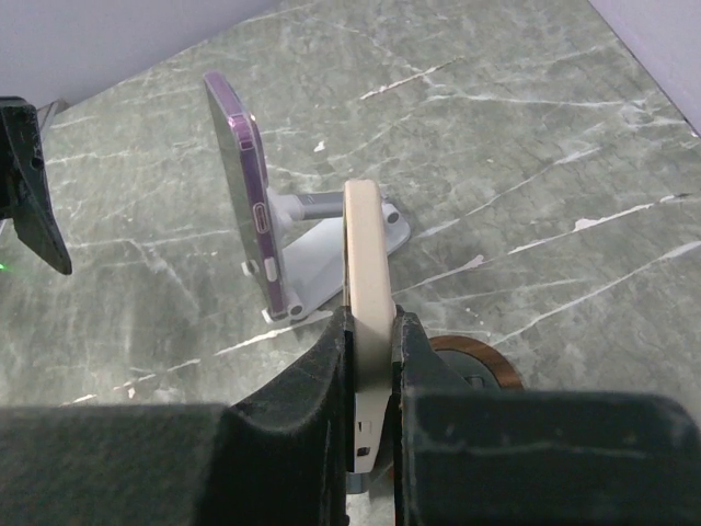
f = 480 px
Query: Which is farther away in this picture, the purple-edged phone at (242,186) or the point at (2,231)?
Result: point at (2,231)
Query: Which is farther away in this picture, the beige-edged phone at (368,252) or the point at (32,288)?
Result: point at (32,288)
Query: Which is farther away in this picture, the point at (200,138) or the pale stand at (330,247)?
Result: point at (200,138)
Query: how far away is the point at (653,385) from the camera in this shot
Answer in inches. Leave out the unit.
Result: 9.0
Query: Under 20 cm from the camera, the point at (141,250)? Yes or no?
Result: no
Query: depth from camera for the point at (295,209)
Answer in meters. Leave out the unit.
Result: 0.312
